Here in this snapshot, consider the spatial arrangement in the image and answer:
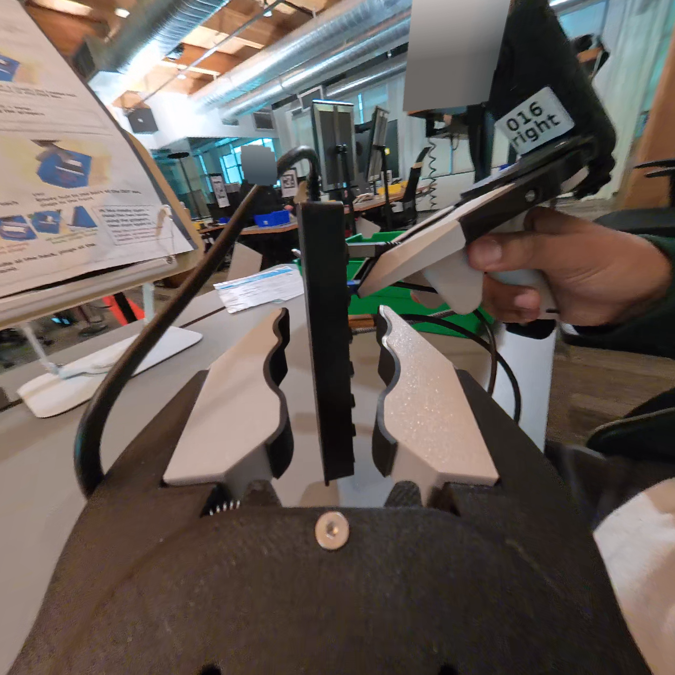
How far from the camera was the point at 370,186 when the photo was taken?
385.1 cm

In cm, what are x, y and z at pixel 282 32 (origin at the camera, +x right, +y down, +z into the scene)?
(-95.5, -525.4, 488.4)

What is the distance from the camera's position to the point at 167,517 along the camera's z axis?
55 millimetres

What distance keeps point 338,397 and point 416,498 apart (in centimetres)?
9.7

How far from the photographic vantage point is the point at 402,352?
0.10 m

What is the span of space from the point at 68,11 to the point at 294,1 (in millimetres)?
2925

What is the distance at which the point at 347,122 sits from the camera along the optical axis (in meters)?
1.23

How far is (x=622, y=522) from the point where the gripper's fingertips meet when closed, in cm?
25.2

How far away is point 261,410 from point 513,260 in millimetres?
164

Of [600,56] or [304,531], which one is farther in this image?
[600,56]

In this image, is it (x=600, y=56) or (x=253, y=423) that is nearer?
(x=253, y=423)

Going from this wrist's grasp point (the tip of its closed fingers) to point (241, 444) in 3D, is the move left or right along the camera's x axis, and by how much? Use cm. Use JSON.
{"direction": "left", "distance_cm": 2.3}

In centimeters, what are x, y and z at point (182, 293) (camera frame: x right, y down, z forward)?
(-5.2, -1.5, 9.4)

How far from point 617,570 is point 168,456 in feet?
0.86

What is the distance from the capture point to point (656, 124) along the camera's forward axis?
1751 millimetres

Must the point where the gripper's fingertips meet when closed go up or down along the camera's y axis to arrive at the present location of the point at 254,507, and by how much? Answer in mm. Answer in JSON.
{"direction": "down", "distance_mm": 48}

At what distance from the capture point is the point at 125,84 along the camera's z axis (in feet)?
13.03

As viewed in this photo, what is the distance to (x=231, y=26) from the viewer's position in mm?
4252

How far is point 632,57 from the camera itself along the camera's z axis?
11.940 feet

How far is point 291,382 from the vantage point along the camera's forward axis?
337mm

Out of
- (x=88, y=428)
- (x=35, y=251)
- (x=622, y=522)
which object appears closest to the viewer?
(x=88, y=428)

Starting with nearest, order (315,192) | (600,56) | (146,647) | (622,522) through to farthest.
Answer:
1. (146,647)
2. (315,192)
3. (622,522)
4. (600,56)

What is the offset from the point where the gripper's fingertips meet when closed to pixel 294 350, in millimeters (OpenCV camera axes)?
(-62, 33, 255)

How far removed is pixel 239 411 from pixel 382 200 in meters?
3.88

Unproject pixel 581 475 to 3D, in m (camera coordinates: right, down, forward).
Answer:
(0.222, 0.126, 0.257)

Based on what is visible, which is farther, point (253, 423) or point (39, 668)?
point (253, 423)

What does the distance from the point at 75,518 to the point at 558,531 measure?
0.31 metres
